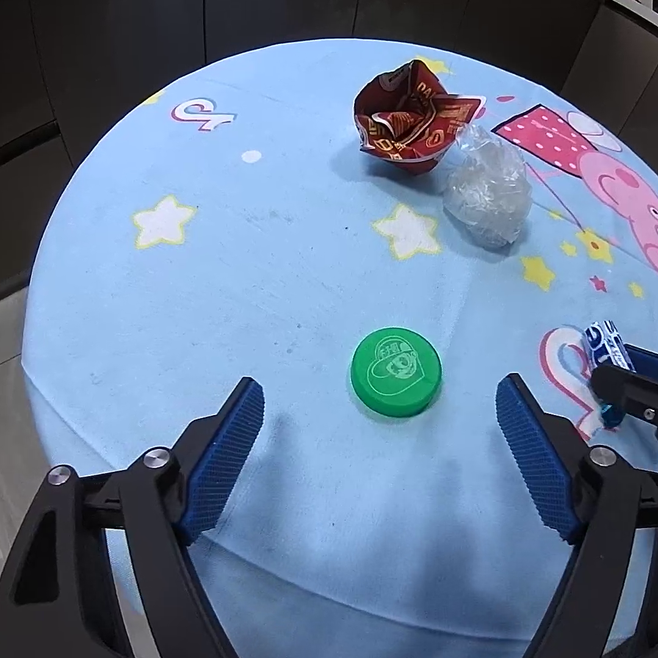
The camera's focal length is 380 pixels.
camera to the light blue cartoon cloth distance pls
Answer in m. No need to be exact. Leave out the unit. 0.16
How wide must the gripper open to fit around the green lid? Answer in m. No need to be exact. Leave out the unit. 0.04
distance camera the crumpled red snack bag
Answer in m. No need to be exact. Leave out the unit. 0.23
